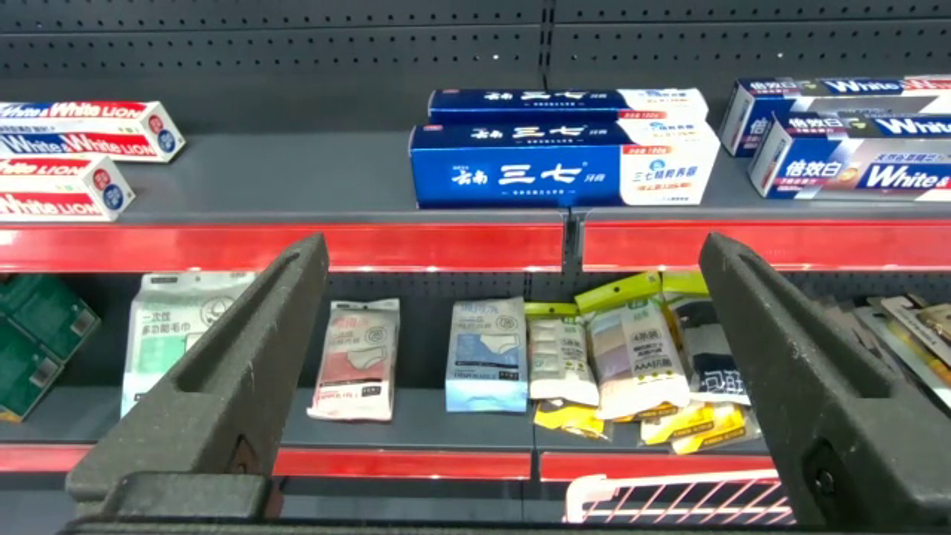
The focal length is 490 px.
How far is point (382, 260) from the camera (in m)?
0.393
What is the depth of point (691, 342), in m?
0.702
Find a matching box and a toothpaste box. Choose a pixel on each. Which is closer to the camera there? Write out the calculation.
Matching box: at (829, 156), depth ≈ 37.1 cm
Toothpaste box: at (127, 131), depth ≈ 43.6 cm
Depths: 37.1 < 43.6
Closer to the camera: matching box
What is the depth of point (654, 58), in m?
0.591
